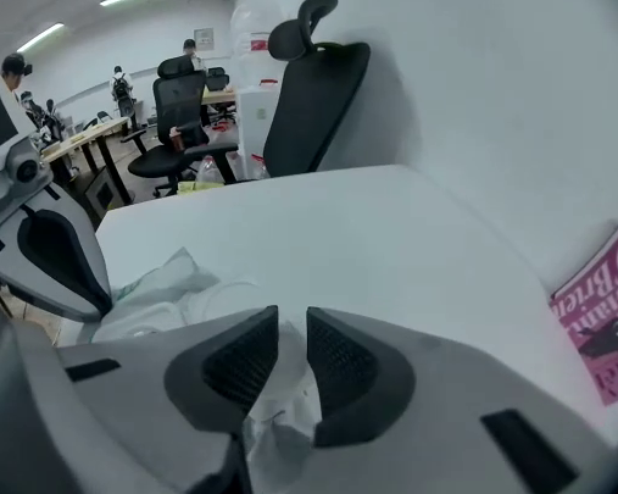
1. depth from camera for point x=311, y=183
Approximately 29.7 centimetres
2. Figure out whether point x=249, y=189 or point x=329, y=286 is nearer the camera.
Point x=329, y=286
3. How far apart, point to point, are point x=157, y=117 and point x=328, y=223?
Approximately 181.2 centimetres
4. How much more distant than point x=377, y=104 is point x=246, y=134?
Approximately 53.7 centimetres
5. What depth would a depth sensor at the camera report for point x=157, y=117?
Approximately 101.3 centimetres
6. What's the camera's distance to point x=328, y=223?
Approximately 23.8 centimetres
